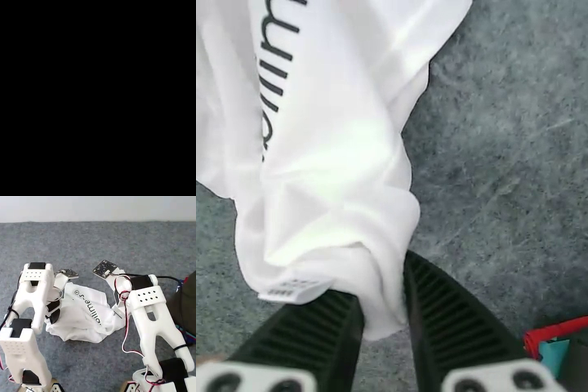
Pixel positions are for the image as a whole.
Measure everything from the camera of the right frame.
<question>What's the range from the camera to the small label at [295, 287] in metres? Use a full sentence.</question>
<answer>The distance from the camera to the small label at [295, 287] comes out to 0.100 metres.</answer>
<question>Depth of the surface at [523, 29] from the viewer in metres? Use a full sentence.</question>
<answer>The estimated depth of the surface at [523, 29] from the camera is 0.168 metres.</answer>
<question>Tell me how much more distant the surface at [518, 322] is than the surface at [581, 71]. Give it in metres. Use a full sentence.</question>
<answer>Relative to the surface at [581, 71], the surface at [518, 322] is further back by 0.050 metres.</answer>
